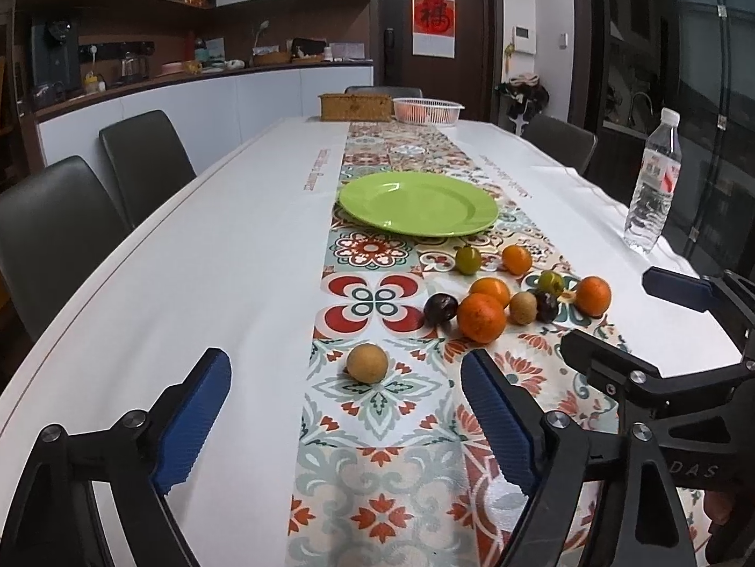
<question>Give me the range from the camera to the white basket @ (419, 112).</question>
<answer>1029 mm</answer>
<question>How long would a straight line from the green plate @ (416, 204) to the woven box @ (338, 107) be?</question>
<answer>798 mm</answer>
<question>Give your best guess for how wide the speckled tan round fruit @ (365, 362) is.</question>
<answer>28 mm</answer>
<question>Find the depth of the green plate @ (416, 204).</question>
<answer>456 mm</answer>
